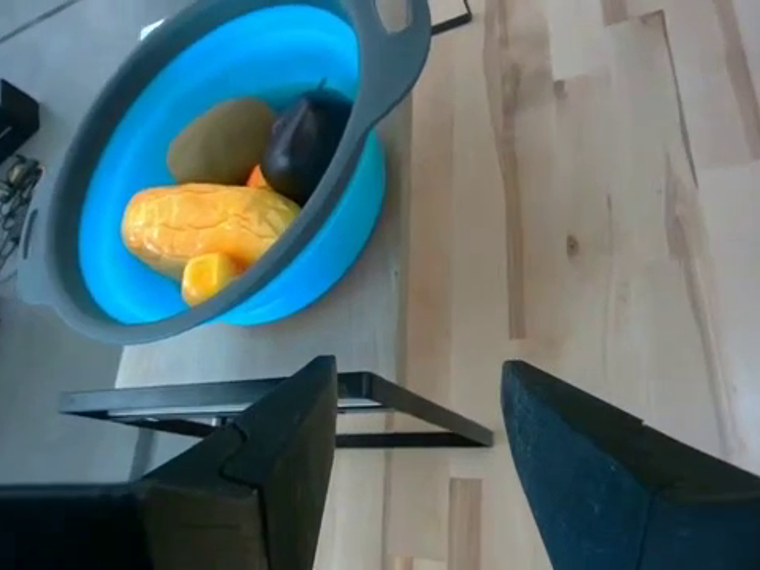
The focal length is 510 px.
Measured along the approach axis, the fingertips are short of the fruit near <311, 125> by 15.7 centimeters.
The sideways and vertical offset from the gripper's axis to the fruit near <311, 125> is 4.0 centimeters to the left and 4.5 centimeters up.
